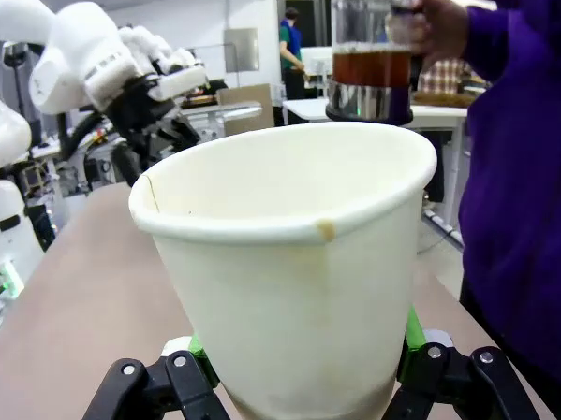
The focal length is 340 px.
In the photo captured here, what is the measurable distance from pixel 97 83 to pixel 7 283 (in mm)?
553

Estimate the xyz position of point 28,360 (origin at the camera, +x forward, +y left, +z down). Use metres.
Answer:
(0.293, 0.298, 0.174)

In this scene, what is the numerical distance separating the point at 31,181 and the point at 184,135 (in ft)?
16.070

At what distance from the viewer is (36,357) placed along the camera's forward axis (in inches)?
11.77

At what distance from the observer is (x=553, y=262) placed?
0.230 meters

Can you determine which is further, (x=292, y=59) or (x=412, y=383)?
(x=292, y=59)

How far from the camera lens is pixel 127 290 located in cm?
42.0

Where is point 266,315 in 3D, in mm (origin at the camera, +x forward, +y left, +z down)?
(70, 3, 22)

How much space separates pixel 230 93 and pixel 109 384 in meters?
0.497

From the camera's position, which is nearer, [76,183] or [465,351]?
[465,351]

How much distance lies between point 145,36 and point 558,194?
2.244 m

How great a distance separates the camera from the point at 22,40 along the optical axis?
0.447m

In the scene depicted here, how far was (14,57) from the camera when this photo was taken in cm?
148.0

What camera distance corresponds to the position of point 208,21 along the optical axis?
17.505 ft

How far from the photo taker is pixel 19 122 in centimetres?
57.8

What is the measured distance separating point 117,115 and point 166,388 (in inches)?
16.10

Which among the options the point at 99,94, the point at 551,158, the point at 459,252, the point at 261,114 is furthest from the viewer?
the point at 459,252

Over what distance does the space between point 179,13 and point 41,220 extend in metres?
4.897

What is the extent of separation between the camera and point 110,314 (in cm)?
37.5

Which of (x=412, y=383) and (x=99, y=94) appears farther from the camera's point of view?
(x=99, y=94)

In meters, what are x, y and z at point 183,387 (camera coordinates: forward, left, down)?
(0.084, 0.028, 0.050)

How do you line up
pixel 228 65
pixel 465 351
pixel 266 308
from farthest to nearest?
1. pixel 228 65
2. pixel 465 351
3. pixel 266 308

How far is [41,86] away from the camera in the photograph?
39.1cm
